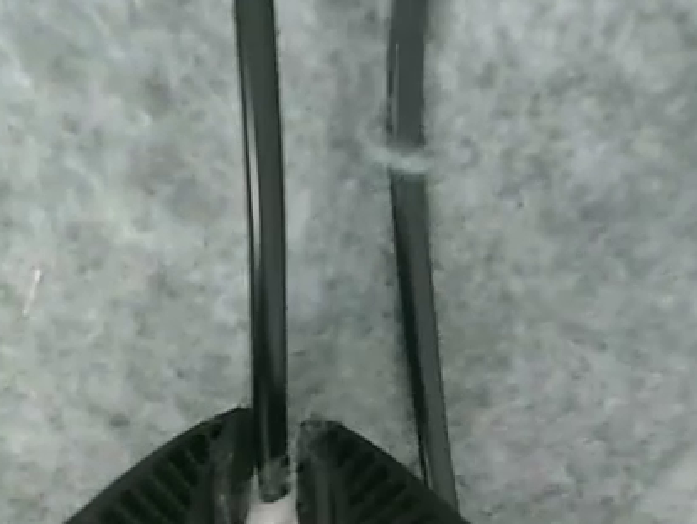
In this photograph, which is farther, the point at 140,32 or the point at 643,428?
the point at 643,428

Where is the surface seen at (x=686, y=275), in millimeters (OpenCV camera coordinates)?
(56, 2, 128)

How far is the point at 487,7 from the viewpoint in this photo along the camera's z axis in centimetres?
11.2

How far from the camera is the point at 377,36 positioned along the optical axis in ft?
0.37

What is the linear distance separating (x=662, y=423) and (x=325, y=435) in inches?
2.40

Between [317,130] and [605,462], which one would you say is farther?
[605,462]

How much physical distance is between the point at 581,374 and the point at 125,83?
87 mm

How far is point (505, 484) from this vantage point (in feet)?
0.44

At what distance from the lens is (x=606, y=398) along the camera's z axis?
0.13 meters

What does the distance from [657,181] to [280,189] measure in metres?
0.06

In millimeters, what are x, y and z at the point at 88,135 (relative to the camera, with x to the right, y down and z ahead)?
(-38, -18, 111)

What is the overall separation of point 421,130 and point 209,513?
0.06 metres

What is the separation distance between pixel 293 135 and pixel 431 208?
0.02 meters

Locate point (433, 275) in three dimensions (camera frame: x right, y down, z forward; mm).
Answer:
(14, 2, 122)

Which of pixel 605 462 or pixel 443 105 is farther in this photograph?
pixel 605 462

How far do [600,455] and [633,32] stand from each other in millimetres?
71

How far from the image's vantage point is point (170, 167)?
0.371ft

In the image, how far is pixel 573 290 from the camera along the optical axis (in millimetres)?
126

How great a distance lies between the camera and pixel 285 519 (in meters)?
0.12

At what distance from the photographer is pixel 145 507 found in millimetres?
98

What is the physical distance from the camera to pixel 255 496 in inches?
4.66
